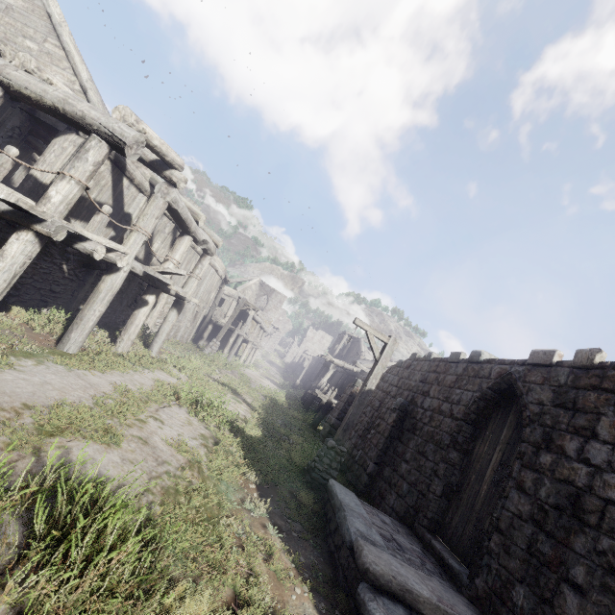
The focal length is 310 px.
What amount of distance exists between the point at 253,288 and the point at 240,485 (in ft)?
93.5

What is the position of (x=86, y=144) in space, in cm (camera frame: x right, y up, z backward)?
(-416, 306, -578)

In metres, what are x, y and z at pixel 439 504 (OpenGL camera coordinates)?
(3.18, -4.73, -7.39)

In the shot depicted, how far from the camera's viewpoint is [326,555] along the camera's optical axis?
217 inches

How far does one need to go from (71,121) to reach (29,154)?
10194 millimetres

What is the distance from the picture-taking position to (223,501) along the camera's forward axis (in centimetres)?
491

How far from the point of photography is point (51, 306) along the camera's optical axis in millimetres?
8930

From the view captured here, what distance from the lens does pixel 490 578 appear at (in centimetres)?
520

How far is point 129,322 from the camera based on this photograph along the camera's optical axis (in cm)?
959

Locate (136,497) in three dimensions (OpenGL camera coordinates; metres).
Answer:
(-2.11, -2.35, -3.80)

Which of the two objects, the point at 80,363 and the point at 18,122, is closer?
the point at 80,363

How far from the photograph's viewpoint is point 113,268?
24.9ft

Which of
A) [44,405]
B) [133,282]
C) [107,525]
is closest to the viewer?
[107,525]

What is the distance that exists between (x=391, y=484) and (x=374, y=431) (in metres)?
2.29

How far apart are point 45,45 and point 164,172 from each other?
16.9 feet

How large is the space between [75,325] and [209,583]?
20.8 feet

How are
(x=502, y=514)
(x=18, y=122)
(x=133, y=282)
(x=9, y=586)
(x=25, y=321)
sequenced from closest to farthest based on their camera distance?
1. (x=9, y=586)
2. (x=502, y=514)
3. (x=25, y=321)
4. (x=18, y=122)
5. (x=133, y=282)

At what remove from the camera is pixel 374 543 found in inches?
205

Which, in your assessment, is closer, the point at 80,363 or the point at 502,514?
the point at 502,514

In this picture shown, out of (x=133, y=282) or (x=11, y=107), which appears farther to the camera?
(x=133, y=282)

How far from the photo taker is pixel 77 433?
4.29 meters

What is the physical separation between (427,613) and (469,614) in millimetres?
807

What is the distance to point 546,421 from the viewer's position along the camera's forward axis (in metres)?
5.82
